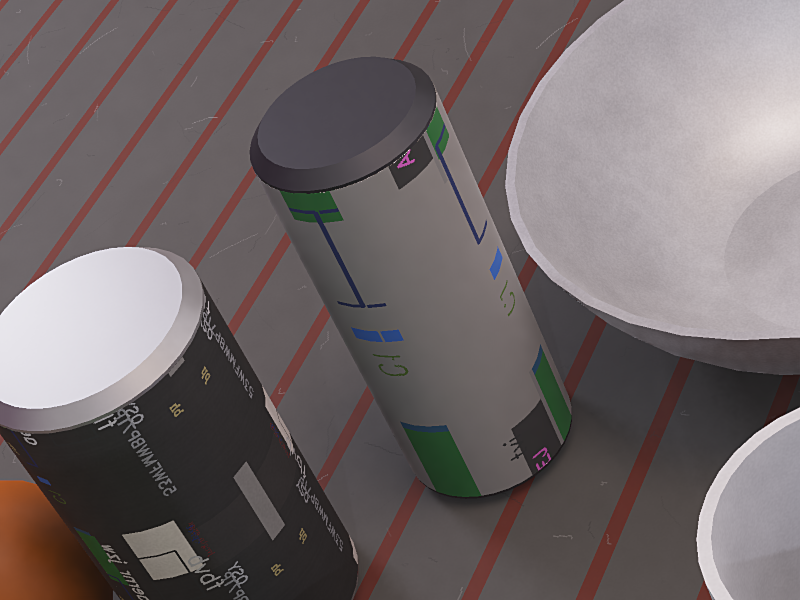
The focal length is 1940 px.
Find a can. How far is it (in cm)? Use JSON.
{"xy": [413, 273], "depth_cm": 51.8}
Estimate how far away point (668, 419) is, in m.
0.578
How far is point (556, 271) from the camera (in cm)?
55.2
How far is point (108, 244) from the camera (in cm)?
74.4
